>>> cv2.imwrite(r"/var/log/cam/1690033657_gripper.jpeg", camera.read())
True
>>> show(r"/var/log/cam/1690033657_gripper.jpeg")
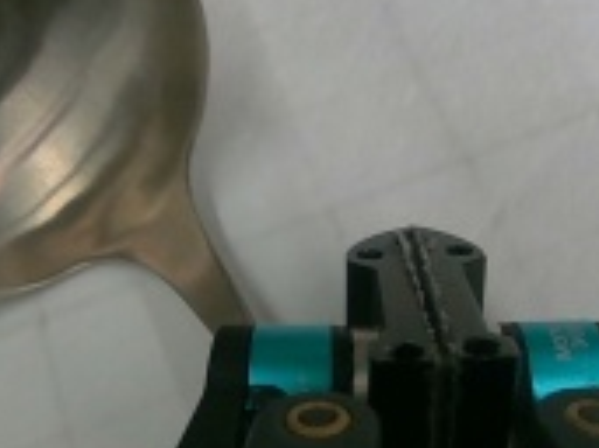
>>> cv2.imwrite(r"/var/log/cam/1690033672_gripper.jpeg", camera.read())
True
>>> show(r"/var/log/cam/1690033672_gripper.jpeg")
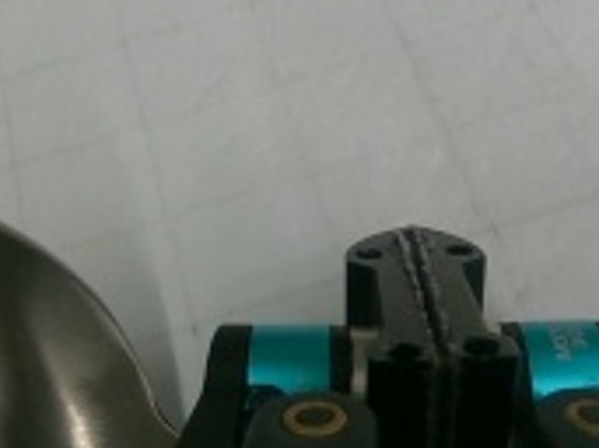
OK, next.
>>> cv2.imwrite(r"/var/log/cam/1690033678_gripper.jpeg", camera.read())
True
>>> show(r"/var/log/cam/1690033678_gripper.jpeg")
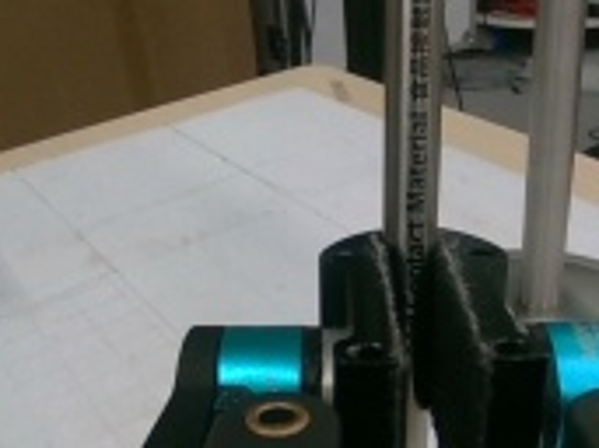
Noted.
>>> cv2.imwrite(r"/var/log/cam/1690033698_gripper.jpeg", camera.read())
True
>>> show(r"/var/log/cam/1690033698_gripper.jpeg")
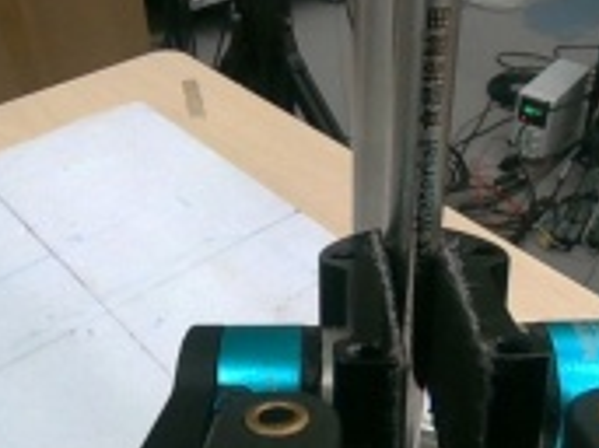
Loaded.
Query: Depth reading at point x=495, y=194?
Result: Measured from the camera, point x=495, y=194 is 1.580 m away.
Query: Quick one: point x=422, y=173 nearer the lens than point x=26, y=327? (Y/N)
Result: Y
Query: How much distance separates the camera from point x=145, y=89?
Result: The image puts point x=145, y=89 at a depth of 0.635 m.
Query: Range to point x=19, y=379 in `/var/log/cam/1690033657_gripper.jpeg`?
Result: The estimated depth of point x=19, y=379 in `/var/log/cam/1690033657_gripper.jpeg` from the camera is 0.116 m.
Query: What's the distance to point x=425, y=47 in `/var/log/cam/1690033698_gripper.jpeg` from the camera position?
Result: Point x=425, y=47 in `/var/log/cam/1690033698_gripper.jpeg` is at a depth of 0.095 m.
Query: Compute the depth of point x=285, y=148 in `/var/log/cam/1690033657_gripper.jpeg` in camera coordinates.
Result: In camera coordinates, point x=285, y=148 in `/var/log/cam/1690033657_gripper.jpeg` has a depth of 0.128 m.
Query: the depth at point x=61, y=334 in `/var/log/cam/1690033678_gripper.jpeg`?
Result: Point x=61, y=334 in `/var/log/cam/1690033678_gripper.jpeg` appears at a camera distance of 0.391 m.
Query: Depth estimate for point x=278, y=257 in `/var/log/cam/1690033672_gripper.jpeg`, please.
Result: Seen from the camera, point x=278, y=257 in `/var/log/cam/1690033672_gripper.jpeg` lies at a depth of 0.120 m.
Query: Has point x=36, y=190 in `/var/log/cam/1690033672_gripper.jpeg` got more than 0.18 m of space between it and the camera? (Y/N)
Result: N
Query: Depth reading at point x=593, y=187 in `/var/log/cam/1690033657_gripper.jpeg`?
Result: The image puts point x=593, y=187 in `/var/log/cam/1690033657_gripper.jpeg` at a depth of 0.117 m.
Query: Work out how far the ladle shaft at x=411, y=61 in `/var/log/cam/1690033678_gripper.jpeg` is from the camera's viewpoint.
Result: From the lens, the ladle shaft at x=411, y=61 in `/var/log/cam/1690033678_gripper.jpeg` is about 0.097 m away.
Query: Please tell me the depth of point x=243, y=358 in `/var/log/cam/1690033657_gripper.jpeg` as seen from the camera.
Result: The distance between the camera and point x=243, y=358 in `/var/log/cam/1690033657_gripper.jpeg` comes out to 0.078 m.
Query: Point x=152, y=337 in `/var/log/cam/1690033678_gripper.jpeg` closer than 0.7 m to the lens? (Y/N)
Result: Y
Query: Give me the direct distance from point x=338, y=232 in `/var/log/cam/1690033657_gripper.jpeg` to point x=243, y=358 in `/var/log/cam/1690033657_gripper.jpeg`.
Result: distance from point x=338, y=232 in `/var/log/cam/1690033657_gripper.jpeg` to point x=243, y=358 in `/var/log/cam/1690033657_gripper.jpeg` is roughly 0.045 m
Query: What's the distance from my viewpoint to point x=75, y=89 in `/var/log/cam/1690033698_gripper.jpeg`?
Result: The camera is separated from point x=75, y=89 in `/var/log/cam/1690033698_gripper.jpeg` by 0.642 m.
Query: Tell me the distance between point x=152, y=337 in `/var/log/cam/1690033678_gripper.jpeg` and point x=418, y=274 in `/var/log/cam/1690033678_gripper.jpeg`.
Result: The estimated distance from point x=418, y=274 in `/var/log/cam/1690033678_gripper.jpeg` to point x=152, y=337 in `/var/log/cam/1690033678_gripper.jpeg` is 0.297 m.
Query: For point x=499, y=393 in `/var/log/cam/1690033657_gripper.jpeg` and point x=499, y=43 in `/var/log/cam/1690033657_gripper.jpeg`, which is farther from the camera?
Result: Of point x=499, y=393 in `/var/log/cam/1690033657_gripper.jpeg` and point x=499, y=43 in `/var/log/cam/1690033657_gripper.jpeg`, the more remote from the camera is point x=499, y=43 in `/var/log/cam/1690033657_gripper.jpeg`.
